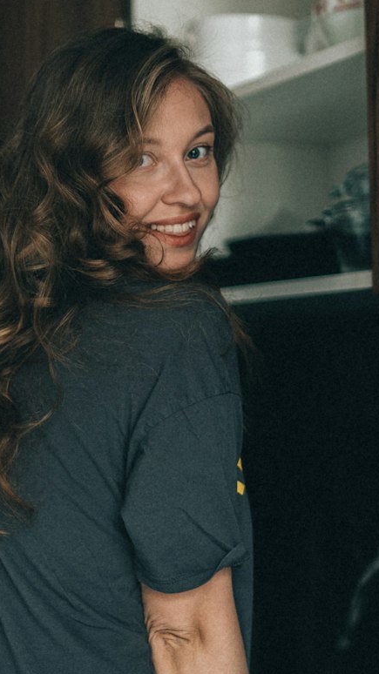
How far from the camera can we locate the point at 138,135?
113 centimetres

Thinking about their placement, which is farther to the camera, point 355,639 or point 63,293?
point 355,639

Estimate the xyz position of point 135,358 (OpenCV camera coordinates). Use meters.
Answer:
(-0.04, 0.02, 0.99)

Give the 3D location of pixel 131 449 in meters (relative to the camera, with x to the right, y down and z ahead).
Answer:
(-0.05, 0.09, 0.99)

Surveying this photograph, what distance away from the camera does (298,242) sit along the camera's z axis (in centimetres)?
148

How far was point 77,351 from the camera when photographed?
1018 mm

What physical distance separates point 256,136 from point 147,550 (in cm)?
87

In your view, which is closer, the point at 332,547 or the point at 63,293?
the point at 63,293

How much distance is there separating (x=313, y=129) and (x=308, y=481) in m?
0.47

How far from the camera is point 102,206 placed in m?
1.13

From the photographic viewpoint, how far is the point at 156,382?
3.23 ft

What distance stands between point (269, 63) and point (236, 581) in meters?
0.74

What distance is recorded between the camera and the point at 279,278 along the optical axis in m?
1.50

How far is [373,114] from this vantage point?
1183mm

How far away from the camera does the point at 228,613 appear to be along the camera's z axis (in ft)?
3.32

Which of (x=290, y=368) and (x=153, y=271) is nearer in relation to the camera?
(x=153, y=271)

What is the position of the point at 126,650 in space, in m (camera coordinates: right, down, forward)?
(-0.05, 0.24, 1.01)

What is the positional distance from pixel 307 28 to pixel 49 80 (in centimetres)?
53

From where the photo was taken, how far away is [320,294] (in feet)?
4.61

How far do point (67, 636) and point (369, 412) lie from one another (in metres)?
0.69

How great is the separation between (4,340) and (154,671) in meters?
0.29
